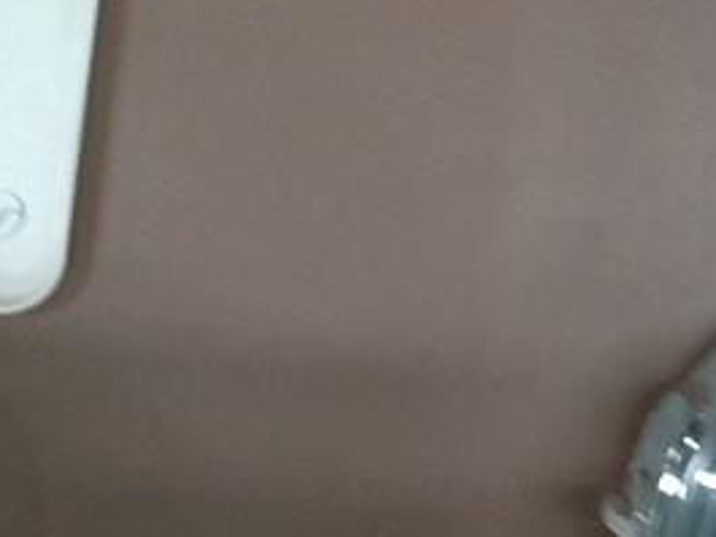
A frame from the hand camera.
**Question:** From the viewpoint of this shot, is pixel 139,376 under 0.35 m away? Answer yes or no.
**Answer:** no

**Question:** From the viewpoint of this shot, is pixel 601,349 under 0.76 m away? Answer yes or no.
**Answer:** yes

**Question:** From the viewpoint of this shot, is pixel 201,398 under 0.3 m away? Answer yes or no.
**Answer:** no

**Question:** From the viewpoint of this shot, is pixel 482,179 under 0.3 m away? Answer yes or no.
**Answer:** no

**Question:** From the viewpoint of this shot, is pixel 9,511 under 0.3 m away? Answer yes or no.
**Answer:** no

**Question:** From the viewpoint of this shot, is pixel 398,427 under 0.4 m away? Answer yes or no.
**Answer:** no

